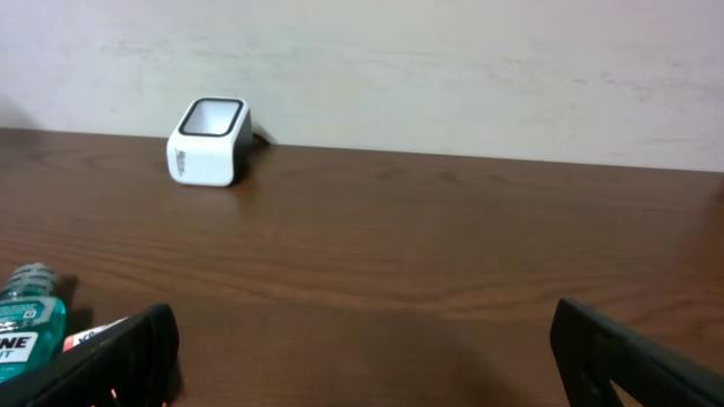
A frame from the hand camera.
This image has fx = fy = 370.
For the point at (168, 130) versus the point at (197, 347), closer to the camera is the point at (197, 347).
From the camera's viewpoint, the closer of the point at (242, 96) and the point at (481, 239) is the point at (481, 239).
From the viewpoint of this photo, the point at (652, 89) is 0.522 m away.
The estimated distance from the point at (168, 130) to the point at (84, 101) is 0.141 m.
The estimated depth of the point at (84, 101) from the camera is 0.594 m.
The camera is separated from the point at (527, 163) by 0.580 m.
